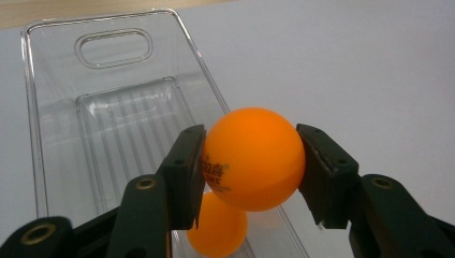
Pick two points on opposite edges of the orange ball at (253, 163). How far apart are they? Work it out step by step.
Actual size ≈ 3.1 cm
Edges: (253, 108), (253, 210)
Size in pixels = 210 - 108 = 102 px
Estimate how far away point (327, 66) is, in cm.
28.3
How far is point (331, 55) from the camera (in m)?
0.294
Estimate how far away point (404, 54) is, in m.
0.323
